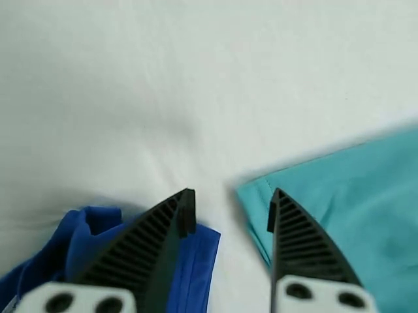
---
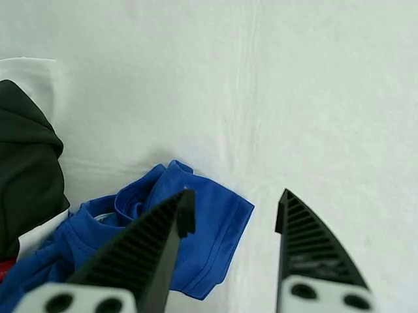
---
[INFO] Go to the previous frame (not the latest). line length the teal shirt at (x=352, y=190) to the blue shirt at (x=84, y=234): 0.150 m.
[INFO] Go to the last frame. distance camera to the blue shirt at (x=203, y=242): 0.259 m.
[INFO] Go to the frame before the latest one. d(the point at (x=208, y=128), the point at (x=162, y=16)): 0.061 m.
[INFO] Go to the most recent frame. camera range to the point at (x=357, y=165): 0.253 m.
